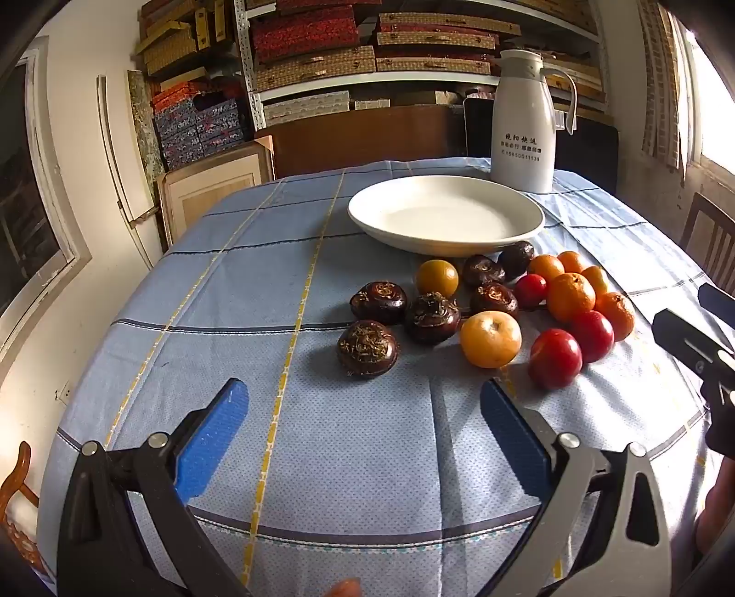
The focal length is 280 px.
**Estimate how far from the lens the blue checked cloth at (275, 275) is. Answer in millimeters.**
The blue checked cloth at (275, 275) sits about 309 millimetres away.

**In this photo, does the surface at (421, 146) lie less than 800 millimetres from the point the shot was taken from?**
No.

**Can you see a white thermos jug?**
Yes.

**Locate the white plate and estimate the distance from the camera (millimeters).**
(444, 213), 374 millimetres

